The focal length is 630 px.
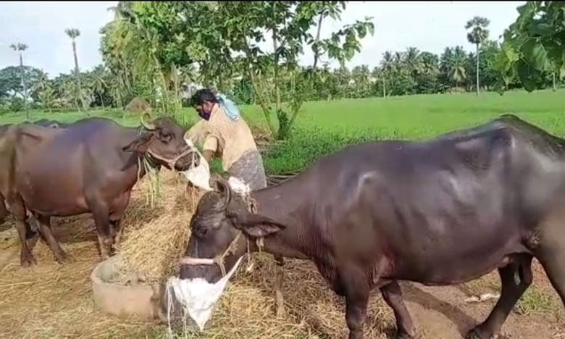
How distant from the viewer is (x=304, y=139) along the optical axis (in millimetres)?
12297

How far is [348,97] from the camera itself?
16.1 m

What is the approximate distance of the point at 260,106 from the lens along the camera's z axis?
12.0 metres

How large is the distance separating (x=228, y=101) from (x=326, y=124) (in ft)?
34.5

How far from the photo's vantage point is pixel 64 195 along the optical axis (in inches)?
241

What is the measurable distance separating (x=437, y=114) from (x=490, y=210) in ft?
44.4

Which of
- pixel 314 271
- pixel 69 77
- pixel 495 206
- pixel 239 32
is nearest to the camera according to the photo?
pixel 495 206

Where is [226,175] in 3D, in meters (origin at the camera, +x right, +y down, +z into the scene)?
(-0.43, 0.05, 4.80)

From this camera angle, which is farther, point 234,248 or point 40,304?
point 40,304

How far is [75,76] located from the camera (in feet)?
27.8

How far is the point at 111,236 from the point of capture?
6.03 metres

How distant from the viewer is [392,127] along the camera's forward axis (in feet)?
48.0

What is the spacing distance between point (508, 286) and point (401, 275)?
864 mm

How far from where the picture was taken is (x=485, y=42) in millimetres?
4691

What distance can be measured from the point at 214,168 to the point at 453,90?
12.9 meters

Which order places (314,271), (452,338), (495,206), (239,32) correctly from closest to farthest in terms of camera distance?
(495,206)
(452,338)
(314,271)
(239,32)

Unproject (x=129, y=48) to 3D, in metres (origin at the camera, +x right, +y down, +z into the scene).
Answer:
(-1.53, -1.20, 6.30)

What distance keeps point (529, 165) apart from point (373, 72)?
12.8 m

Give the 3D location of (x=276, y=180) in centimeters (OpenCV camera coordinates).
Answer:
(-8, 14, 788)

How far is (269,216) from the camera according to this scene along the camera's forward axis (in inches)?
140

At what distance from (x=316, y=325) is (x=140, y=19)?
2.47 m

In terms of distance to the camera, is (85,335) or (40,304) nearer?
(85,335)

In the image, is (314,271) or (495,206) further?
(314,271)
